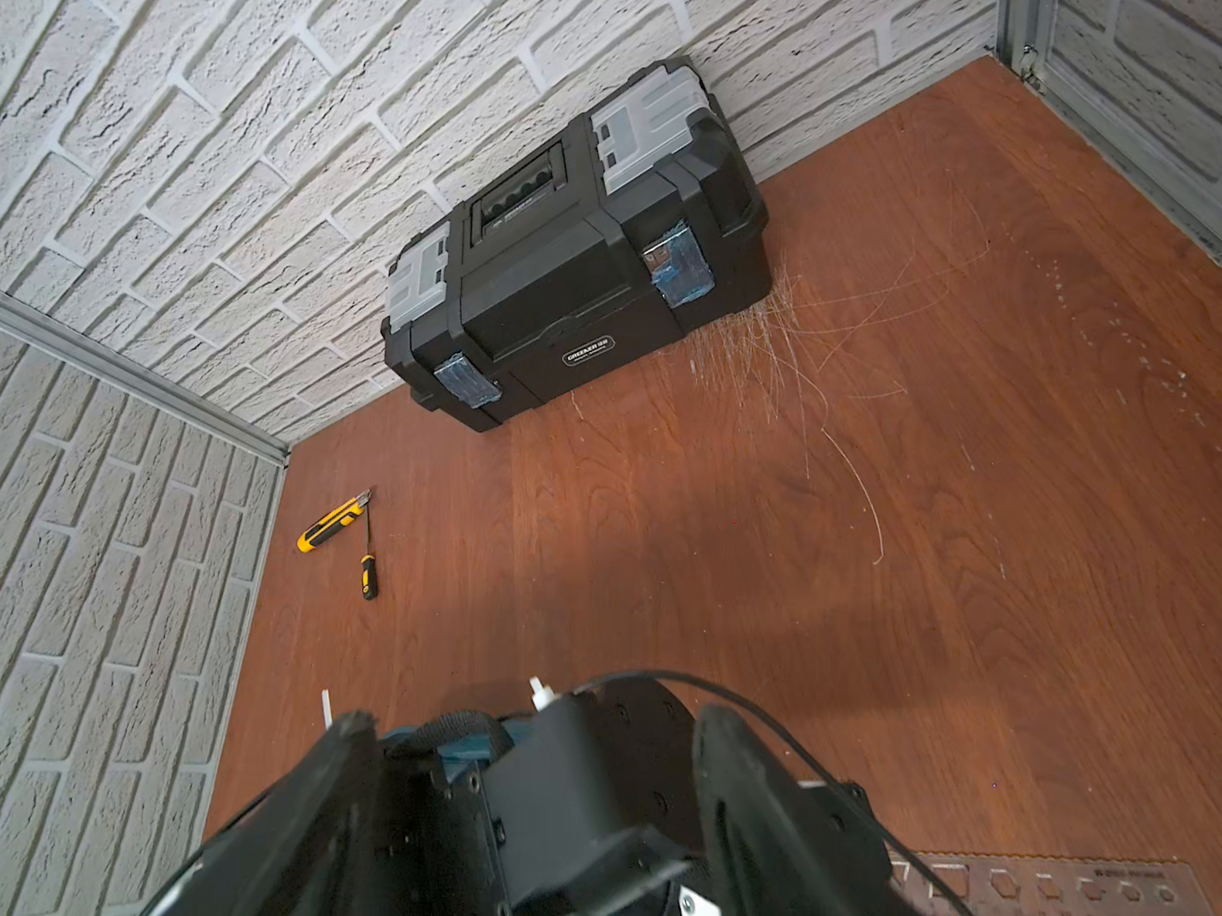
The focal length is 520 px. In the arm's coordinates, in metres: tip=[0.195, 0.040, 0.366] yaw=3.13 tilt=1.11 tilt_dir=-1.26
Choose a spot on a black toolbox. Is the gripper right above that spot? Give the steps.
Black toolbox: pixel (575, 256)
Where the gripper would land: (831, 785)
Gap right in the picture ≈ -0.092 m
Gap up in the picture ≈ 0.377 m
Picture right, in the arm's axes = (cos(yaw), sin(yaw)) = (cos(3.13), sin(3.13)) = (-1.000, 0.012)
Picture up, in the arm's axes = (-sin(yaw), cos(yaw)) = (-0.012, -1.000)
Move = gap right × picture right + gap up × picture up = -0.092 × (-1.000, 0.012) + 0.377 × (-0.012, -1.000) = (0.087, -0.378) m
New position = tip + move = (0.195, 0.040) + (0.087, -0.378) = (0.282, -0.338) m
Distance to move = √(0.087² + (-0.378)²) = 0.388 m
Lined up (within 0.02 m)? 0.388 ≥ 0.02, so no
